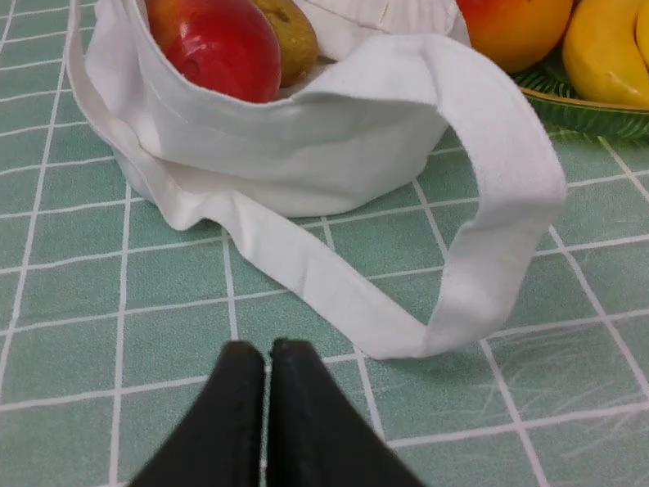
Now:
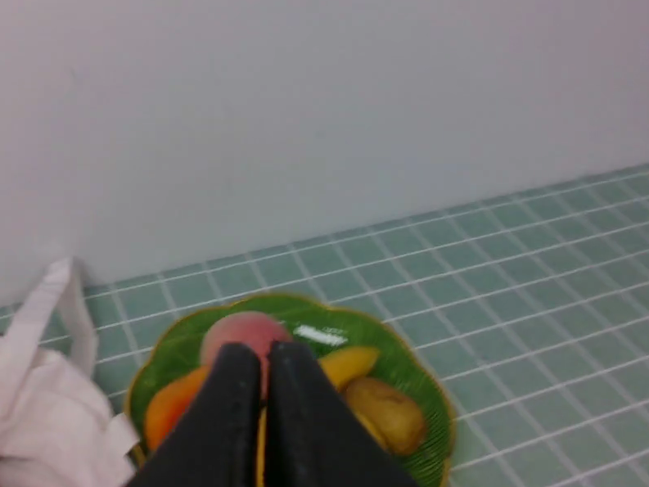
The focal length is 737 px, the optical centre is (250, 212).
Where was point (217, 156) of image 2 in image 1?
out of view
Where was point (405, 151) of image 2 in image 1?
out of view
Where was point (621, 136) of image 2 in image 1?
out of view
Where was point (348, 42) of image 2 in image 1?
out of view
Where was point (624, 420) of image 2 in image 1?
out of view
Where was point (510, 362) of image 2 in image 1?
out of view
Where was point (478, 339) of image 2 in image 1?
out of view
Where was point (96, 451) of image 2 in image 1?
out of view
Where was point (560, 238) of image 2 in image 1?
out of view
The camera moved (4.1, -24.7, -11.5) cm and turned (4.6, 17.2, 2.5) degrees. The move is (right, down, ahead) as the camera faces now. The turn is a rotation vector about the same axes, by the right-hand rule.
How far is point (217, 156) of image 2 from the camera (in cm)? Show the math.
Same point in image 1: out of view, so can't triangulate
Depth by eye ≈ 67.3 cm
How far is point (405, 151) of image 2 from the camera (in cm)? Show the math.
Same point in image 1: out of view, so can't triangulate
Depth by eye ≈ 76.2 cm
